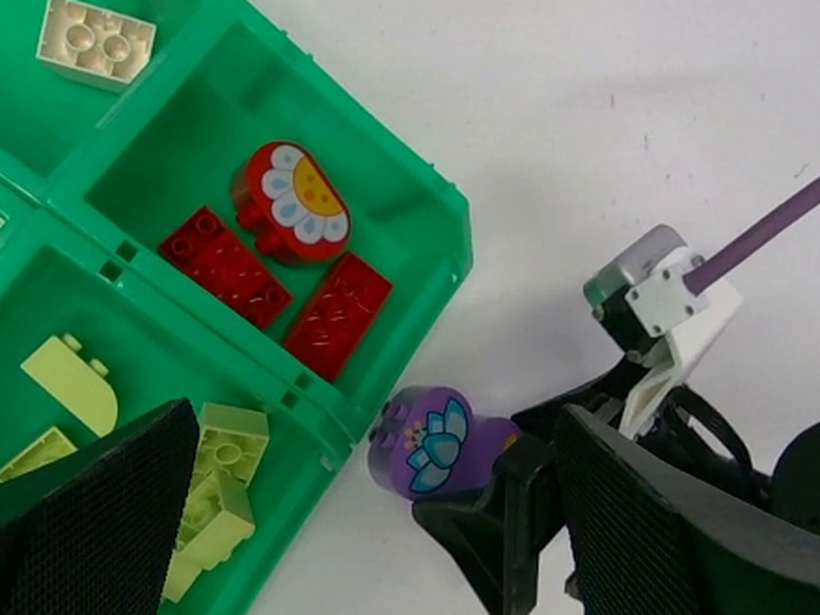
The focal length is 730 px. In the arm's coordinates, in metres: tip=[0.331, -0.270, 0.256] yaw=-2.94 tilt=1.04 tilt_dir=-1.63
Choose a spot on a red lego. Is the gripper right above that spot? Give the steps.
Red lego: pixel (323, 336)
Where the gripper would land: (210, 404)
Gap right in the image ≈ 0.055 m
Gap up in the image ≈ 0.035 m
Image right, in the arm's axes = (cos(yaw), sin(yaw)) = (cos(-2.94), sin(-2.94)) = (-0.980, -0.200)
Image up, in the arm's axes = (-sin(yaw), cos(yaw)) = (0.200, -0.980)
Move = gap right · image right + gap up · image up = 0.055 · (-0.980, -0.200) + 0.035 · (0.200, -0.980) = (-0.047, -0.045) m
Target = tip + move = (0.331, -0.270) + (-0.047, -0.045) = (0.284, -0.315) m
Length of the move = √((-0.047)² + (-0.045)²) = 0.065 m
Lined up (within 0.02 m)? 0.065 ≥ 0.02, so no
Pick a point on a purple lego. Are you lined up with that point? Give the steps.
Purple lego: pixel (431, 448)
Where the gripper would land: (210, 404)
Gap right in the image ≈ 0.115 m
Gap up in the image ≈ -0.021 m
Image right, in the arm's axes = (cos(yaw), sin(yaw)) = (cos(-2.94), sin(-2.94)) = (-0.980, -0.200)
Image up, in the arm's axes = (-sin(yaw), cos(yaw)) = (0.200, -0.980)
Move = gap right · image right + gap up · image up = 0.115 · (-0.980, -0.200) + (-0.021) · (0.200, -0.980) = (-0.117, -0.002) m
Target = tip + move = (0.331, -0.270) + (-0.117, -0.002) = (0.214, -0.272) m
Length of the move = √((-0.117)² + (-0.002)²) = 0.117 m
Lined up (within 0.02 m)? 0.117 ≥ 0.02, so no
